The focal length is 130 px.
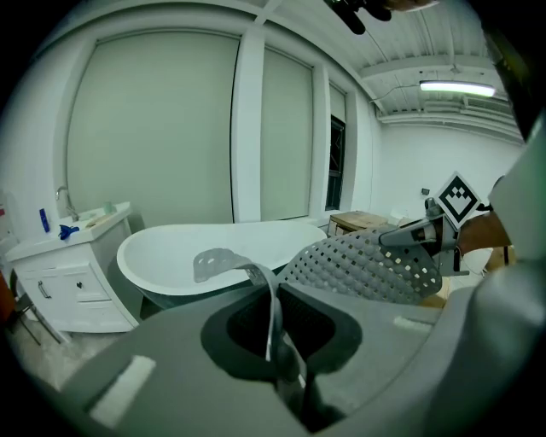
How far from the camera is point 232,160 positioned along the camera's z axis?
969 millimetres

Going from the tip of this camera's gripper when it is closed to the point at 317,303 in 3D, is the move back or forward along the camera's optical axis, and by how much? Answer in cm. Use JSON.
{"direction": "back", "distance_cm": 4.0}

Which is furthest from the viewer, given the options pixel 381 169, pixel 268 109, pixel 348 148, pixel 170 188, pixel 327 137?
pixel 381 169

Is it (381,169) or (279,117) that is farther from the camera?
(381,169)

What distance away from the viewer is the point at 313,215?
156.0 cm

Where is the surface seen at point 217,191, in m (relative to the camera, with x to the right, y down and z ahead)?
(-0.464, -0.225, 0.998)

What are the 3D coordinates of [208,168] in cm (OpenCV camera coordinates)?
(-51.7, -39.6, 91.1)

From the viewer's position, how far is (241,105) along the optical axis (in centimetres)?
80.5

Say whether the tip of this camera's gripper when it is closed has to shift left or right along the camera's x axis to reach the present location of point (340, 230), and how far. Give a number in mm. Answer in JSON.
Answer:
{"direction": "right", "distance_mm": 633}

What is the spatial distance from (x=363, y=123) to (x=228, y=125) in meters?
2.01

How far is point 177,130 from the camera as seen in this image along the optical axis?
704 mm

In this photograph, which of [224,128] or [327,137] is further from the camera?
[327,137]

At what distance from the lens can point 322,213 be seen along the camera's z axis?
1529 millimetres

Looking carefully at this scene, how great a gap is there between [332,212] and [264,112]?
1501 millimetres

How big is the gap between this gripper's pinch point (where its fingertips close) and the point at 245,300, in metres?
0.04

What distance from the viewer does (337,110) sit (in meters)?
1.41

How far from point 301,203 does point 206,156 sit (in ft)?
3.64

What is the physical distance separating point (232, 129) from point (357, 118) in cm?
179.5

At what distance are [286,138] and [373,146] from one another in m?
1.80

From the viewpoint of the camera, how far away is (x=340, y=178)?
6.076 feet

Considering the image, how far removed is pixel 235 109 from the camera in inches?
32.20

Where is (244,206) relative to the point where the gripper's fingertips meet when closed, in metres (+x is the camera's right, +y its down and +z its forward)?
(-0.263, -0.155, 0.967)

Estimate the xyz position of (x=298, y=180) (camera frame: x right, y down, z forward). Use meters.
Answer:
(0.269, -0.433, 1.405)

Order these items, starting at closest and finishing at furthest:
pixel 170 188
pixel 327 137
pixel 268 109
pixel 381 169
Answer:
pixel 170 188, pixel 268 109, pixel 327 137, pixel 381 169

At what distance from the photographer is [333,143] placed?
1.65 meters

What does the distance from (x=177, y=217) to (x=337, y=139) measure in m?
2.22

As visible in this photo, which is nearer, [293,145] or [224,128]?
[224,128]
